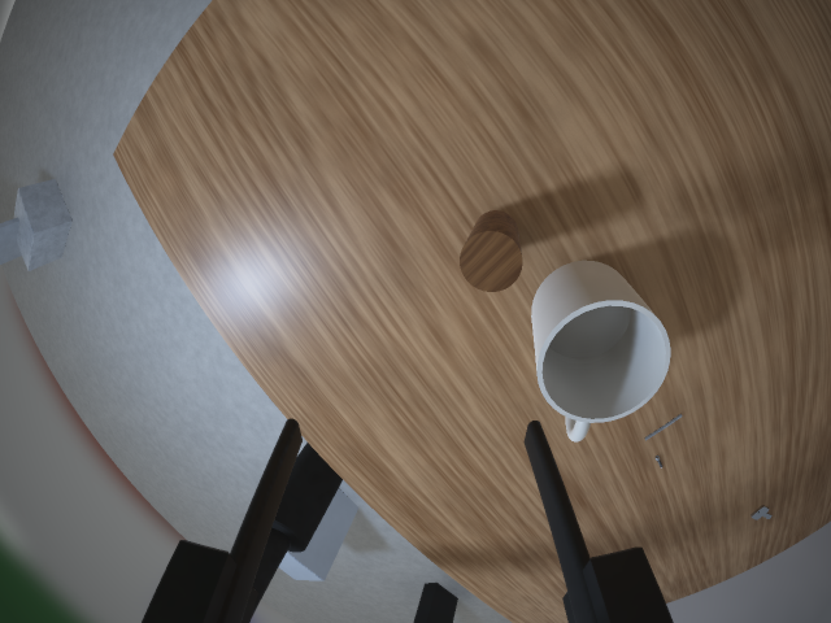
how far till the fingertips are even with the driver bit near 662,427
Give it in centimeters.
10.3 cm

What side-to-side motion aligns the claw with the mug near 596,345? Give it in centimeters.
Right 13.2 cm

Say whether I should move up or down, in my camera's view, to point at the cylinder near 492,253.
Up

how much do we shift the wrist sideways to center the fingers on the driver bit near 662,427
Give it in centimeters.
Right 21.5 cm

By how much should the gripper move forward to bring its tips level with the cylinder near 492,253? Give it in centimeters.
6.8 cm

